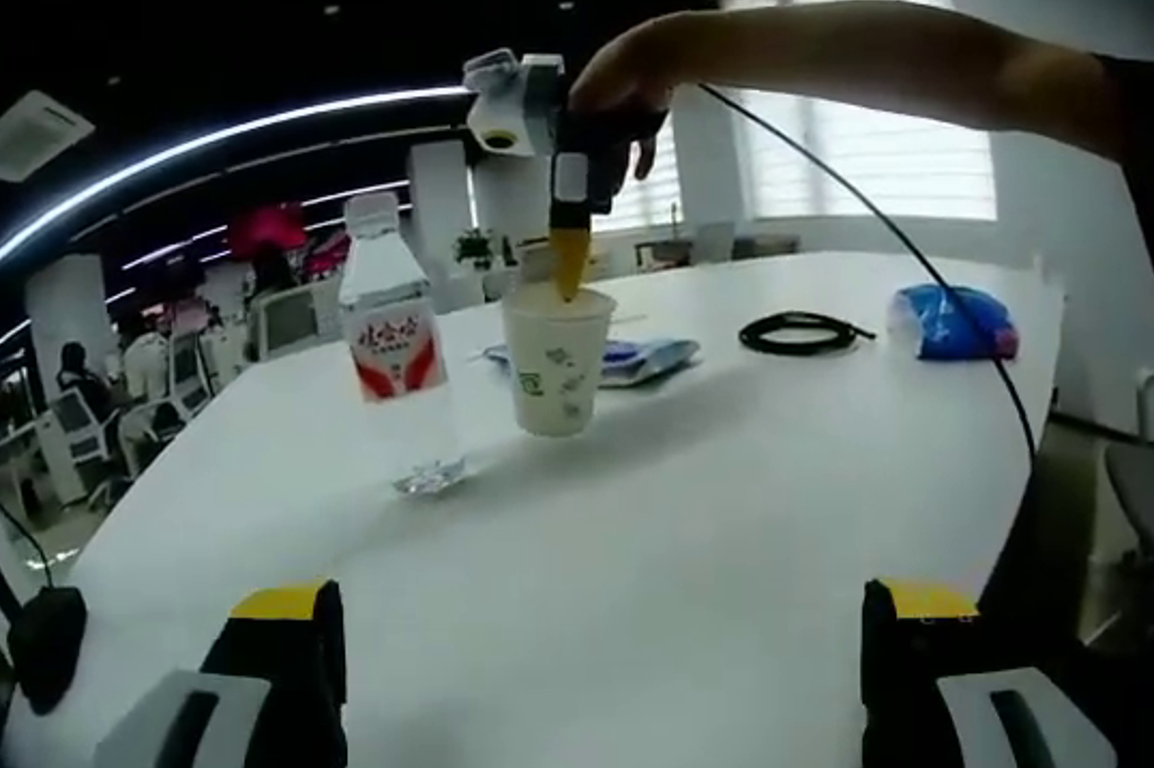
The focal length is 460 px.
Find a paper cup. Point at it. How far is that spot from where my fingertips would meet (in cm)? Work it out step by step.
Where the fingertips would meet: pixel (605, 551), depth ~ 12.4 cm
Paper cup: pixel (558, 337), depth ~ 26.4 cm
Ahead = object depth - fingertip depth = 26.4 - 12.4 = 14.0 cm
Right of the fingertips ~ -3.0 cm
Down from the fingertips ~ -7.2 cm
Distance = sqrt(ahead**2 + right**2 + down**2) = sqrt(14.0**2 + (-3.0)**2 + (-7.2)**2) = 16.0 cm
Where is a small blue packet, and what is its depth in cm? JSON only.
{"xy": [944, 335], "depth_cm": 35.4}
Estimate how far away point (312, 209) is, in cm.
430.8
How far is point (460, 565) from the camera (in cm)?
18.6
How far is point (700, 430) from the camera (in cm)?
29.7
